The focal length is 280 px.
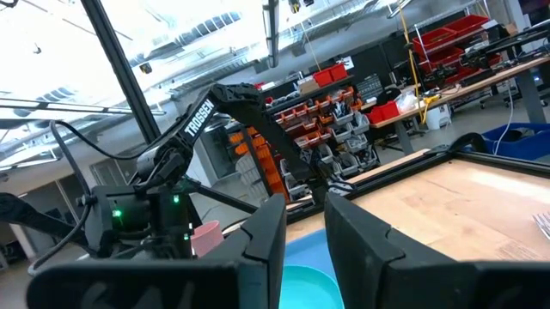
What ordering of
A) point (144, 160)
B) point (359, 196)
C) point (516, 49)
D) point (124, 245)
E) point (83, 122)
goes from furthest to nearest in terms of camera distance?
point (83, 122), point (516, 49), point (359, 196), point (144, 160), point (124, 245)

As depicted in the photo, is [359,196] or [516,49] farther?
[516,49]

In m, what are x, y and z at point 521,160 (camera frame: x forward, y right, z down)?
(0.547, 0.489, 0.008)

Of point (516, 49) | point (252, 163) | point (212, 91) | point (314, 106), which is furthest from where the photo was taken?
point (516, 49)

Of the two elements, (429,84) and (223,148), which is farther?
(223,148)

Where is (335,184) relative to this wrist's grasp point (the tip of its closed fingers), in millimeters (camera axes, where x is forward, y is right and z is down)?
(655, 154, 61)

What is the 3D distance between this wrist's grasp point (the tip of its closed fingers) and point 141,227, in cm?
33.2

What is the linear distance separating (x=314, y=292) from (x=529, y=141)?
2718mm

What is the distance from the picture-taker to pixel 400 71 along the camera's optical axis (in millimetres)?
4650

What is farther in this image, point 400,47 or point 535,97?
point 400,47

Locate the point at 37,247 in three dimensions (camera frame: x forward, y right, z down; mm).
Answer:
(4242, -3689, 1416)

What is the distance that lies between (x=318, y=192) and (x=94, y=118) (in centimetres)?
500.5

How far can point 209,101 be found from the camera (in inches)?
20.56

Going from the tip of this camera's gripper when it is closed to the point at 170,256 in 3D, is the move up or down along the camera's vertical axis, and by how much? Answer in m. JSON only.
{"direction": "down", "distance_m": 0.118}

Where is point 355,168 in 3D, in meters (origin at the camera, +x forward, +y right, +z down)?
(2.340, 0.670, 0.106)

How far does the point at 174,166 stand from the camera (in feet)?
1.329

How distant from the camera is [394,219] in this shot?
56.1 centimetres

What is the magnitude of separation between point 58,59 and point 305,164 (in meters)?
4.089

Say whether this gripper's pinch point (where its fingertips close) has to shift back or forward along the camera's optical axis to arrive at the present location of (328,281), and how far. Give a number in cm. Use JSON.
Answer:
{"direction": "forward", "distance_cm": 29.0}

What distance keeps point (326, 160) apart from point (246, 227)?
7.695 ft

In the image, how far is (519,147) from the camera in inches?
88.39

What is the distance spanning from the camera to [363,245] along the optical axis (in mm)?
68

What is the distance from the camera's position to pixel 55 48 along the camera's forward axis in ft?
10.750

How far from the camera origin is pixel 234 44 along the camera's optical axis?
4487 mm

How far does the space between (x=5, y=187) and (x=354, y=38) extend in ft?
20.994

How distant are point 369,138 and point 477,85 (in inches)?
38.32

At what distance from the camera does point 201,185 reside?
0.734 meters
